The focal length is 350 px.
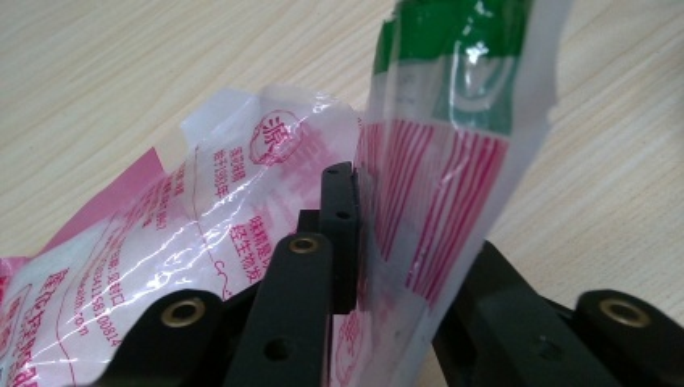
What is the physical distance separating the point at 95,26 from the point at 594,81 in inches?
11.65

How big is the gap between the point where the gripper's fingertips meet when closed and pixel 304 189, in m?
0.035

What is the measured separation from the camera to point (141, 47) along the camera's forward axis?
0.217 m

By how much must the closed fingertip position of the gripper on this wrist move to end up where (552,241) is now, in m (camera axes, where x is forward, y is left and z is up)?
(0.005, -0.062, -0.009)

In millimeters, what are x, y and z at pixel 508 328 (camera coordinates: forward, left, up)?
(52, -25, -20)

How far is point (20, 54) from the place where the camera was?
9.70 inches

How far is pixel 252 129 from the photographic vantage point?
0.163 metres

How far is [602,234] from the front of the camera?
0.115 metres

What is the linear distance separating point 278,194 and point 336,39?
0.092 meters

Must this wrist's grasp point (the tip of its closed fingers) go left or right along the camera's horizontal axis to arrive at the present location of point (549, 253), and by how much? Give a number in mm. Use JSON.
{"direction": "right", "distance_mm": 60}

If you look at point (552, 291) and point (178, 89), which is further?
point (178, 89)

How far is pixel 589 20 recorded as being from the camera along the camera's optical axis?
0.491 ft

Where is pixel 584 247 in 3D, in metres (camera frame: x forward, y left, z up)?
(0.115, -0.080, -0.018)

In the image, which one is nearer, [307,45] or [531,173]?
[531,173]

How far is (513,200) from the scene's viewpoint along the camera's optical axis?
12.6 centimetres

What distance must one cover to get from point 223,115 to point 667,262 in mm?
184

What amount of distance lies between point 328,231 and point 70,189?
0.564 ft

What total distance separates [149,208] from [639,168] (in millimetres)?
191

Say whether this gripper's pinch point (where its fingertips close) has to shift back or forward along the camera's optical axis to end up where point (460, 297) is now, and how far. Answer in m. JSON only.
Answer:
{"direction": "back", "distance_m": 0.051}

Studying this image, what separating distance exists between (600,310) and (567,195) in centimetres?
7.8

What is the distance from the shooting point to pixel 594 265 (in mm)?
113

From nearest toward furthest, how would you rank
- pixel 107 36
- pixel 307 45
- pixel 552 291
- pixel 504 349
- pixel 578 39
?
pixel 504 349 < pixel 552 291 < pixel 578 39 < pixel 307 45 < pixel 107 36

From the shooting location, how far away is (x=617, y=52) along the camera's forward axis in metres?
0.141

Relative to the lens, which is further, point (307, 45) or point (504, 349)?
point (307, 45)

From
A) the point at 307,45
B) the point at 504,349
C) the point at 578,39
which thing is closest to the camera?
the point at 504,349

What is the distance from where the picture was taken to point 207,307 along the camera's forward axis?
0.196 ft

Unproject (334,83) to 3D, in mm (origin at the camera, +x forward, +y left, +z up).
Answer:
(169, 3, 53)
